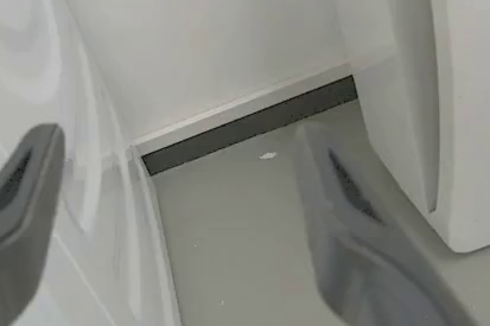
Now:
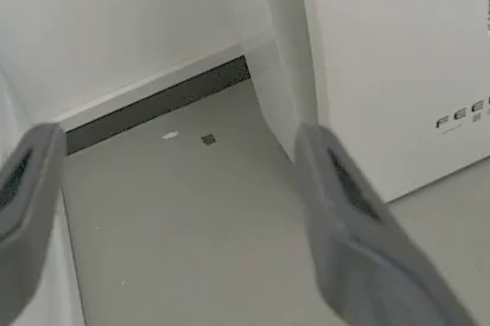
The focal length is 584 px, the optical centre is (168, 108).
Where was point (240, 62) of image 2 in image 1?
[347, 82]
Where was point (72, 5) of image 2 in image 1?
[178, 23]
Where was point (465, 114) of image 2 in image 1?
out of view
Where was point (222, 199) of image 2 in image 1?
hidden
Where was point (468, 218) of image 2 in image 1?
out of view
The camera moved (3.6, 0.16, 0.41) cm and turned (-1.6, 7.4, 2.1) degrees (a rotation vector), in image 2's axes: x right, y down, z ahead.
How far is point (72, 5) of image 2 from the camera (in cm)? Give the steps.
Same point in image 1: (178, 23)
Lens distortion: small
With the camera's turn undone = (178, 23) rotated by (1.6, -7.4, -2.1) degrees = (99, 7)
Parallax in x = 99 - 72 = 27 px
Pixels from centre = 99 - 168 = -69 px
Depth = (focal length * move right - pixels from centre * move ahead) / parallax = (584 * 3.6 - (-69) * 0.41) / 27 = (2102.4 - (-28.29)) / 27 = 2130.69 / 27 = 78.9 cm
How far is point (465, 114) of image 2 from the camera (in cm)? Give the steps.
Same point in image 1: out of view, so can't triangulate
Depth by eye ~ 58.2 cm
